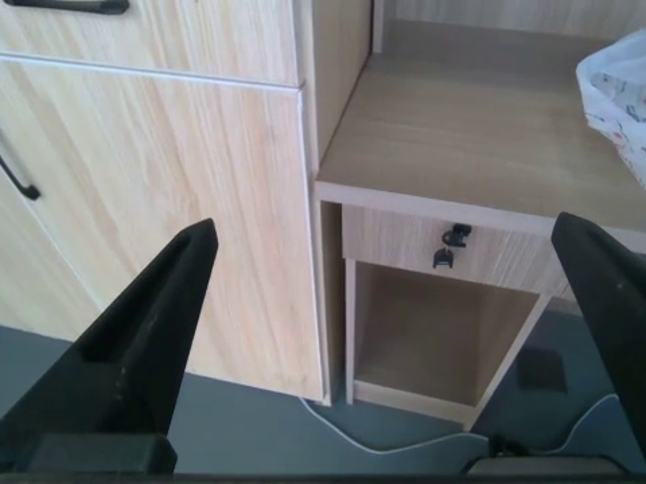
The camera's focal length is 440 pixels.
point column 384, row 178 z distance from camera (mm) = 507
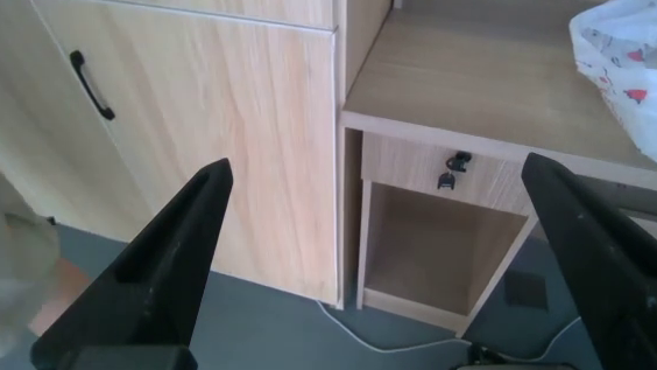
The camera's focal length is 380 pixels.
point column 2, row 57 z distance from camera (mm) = 661
